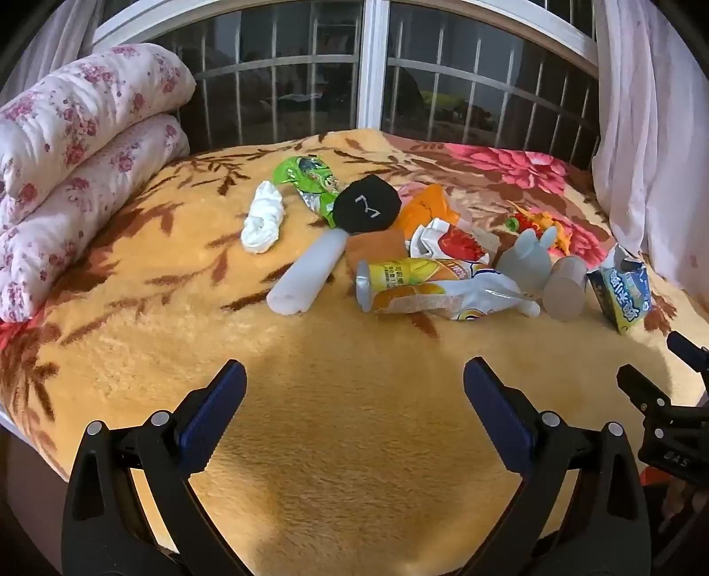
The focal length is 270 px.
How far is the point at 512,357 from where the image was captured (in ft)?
0.538

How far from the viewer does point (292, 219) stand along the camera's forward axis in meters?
0.292

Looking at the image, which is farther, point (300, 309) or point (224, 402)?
point (300, 309)

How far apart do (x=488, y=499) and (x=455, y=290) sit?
0.132m

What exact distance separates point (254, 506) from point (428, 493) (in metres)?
0.083

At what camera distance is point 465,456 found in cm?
11.3

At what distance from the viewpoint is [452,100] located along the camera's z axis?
1.940 feet

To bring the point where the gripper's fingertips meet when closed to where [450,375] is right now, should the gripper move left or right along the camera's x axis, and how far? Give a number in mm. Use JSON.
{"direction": "right", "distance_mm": 57}

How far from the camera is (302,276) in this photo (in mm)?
195

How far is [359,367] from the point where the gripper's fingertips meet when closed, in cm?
3.0

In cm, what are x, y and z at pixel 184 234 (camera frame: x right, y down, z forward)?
(-20.1, -6.3, 26.8)

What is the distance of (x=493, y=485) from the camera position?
0.099 meters

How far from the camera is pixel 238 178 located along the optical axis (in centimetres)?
38.7

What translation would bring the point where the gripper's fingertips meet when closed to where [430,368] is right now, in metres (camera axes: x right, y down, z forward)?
(0.045, 0.014, 0.027)

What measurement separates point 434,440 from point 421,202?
0.740 ft

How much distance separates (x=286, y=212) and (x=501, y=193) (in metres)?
0.377

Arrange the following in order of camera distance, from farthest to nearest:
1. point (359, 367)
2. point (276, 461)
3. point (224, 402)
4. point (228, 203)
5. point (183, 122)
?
point (183, 122), point (228, 203), point (359, 367), point (276, 461), point (224, 402)

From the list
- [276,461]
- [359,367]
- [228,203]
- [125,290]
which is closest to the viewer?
[276,461]

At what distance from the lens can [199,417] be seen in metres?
0.067

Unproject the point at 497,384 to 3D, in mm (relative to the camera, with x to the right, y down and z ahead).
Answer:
(49, 34, 82)

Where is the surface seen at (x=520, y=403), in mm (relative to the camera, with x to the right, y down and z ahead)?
(52, 37, 71)

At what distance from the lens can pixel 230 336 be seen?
16.7 cm

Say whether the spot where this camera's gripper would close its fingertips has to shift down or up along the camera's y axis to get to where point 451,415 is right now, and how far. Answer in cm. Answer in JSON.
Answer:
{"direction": "down", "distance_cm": 3.5}

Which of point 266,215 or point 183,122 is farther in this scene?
point 183,122

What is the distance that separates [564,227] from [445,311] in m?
0.363

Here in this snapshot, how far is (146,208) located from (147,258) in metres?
0.134

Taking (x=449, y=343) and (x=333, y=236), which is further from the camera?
(x=333, y=236)
